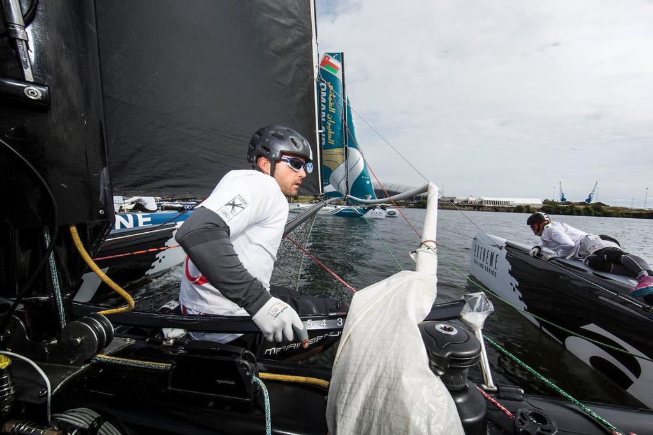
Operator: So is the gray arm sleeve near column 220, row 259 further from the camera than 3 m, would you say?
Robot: No.
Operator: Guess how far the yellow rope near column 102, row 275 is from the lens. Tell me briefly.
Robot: Roughly 1.146 m.
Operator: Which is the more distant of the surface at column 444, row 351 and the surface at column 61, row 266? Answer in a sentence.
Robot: The surface at column 61, row 266 sits farther back.
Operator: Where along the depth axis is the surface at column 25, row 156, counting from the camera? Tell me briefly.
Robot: 0.955 m.
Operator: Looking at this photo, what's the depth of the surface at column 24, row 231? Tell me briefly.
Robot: Approximately 0.997 m.
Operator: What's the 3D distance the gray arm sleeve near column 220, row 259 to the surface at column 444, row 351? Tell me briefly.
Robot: 0.825 m or so.
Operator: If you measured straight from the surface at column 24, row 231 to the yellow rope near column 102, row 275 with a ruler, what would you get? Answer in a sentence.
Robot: The distance is about 0.265 m.
